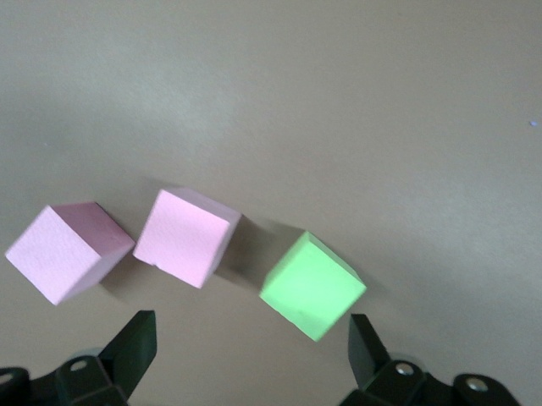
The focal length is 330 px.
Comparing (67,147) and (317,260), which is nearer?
(317,260)

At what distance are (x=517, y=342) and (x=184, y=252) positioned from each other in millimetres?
320

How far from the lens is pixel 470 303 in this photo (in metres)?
0.309

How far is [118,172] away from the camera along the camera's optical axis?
322 mm

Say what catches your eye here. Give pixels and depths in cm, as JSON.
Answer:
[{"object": "green block", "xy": [312, 285], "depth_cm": 25.7}]

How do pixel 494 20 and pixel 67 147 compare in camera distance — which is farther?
pixel 67 147

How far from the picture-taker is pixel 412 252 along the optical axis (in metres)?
0.309

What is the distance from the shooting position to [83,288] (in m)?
0.300

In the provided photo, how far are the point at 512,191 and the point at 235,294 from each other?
10.94 inches

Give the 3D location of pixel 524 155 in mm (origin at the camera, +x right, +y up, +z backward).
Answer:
(228, 47, -295)

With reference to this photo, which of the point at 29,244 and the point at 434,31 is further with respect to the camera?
the point at 434,31

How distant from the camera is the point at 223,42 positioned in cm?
30.5

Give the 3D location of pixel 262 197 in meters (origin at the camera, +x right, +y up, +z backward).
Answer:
(-0.011, 0.009, -0.315)

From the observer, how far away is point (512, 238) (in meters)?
0.302

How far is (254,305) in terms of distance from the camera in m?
0.324

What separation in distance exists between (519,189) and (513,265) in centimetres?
7.1

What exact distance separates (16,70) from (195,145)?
0.193 metres

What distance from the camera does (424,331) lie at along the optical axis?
314 millimetres
